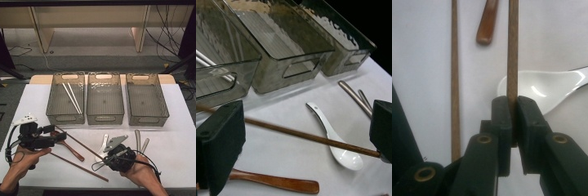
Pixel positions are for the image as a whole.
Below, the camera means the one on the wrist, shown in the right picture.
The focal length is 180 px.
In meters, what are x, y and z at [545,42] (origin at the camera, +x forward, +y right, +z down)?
(0.176, 0.055, -0.056)

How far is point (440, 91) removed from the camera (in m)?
0.168

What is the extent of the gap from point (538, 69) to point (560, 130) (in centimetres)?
5.9

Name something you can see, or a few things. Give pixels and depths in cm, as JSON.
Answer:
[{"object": "white ceramic spoon", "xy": [564, 82], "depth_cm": 15.0}, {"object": "brown wooden chopstick", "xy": [512, 49], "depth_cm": 8.9}]

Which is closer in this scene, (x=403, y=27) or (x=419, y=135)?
(x=419, y=135)

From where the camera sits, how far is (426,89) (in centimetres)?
17.0

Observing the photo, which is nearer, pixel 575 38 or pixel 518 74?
pixel 518 74

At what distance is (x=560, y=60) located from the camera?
0.556ft

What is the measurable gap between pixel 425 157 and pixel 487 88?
80 millimetres

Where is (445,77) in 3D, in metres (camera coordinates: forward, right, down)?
(0.172, -0.043, -0.020)

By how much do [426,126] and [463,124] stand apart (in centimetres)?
3.3

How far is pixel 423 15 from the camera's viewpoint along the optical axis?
0.643 ft

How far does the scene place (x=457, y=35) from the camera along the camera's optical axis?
0.185 metres

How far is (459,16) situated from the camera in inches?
7.57

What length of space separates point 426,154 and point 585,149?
0.134 metres

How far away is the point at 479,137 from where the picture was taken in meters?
0.068

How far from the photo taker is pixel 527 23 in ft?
0.605

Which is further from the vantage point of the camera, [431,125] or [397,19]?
[397,19]
